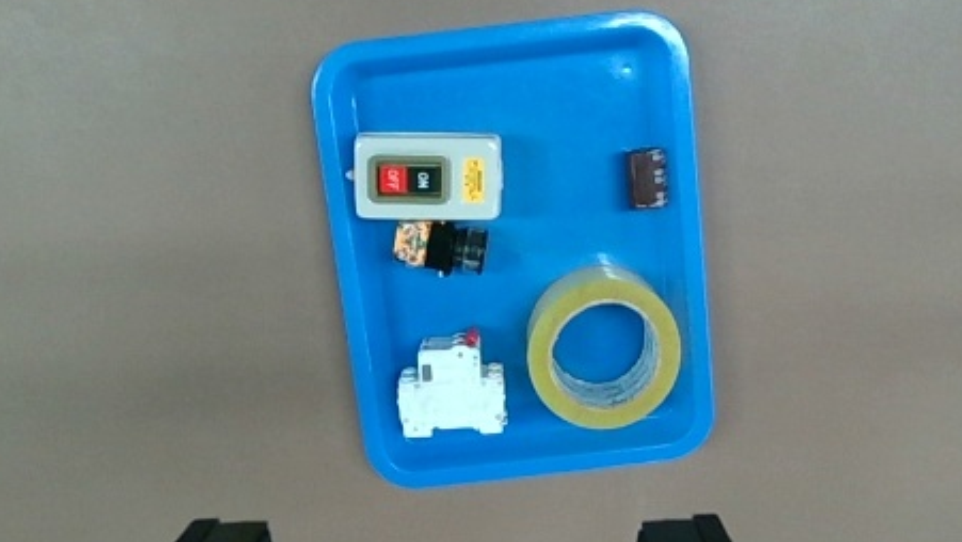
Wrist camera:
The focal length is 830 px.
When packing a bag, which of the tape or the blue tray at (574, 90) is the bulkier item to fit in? the blue tray
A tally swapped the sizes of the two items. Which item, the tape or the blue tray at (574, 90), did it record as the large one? the tape
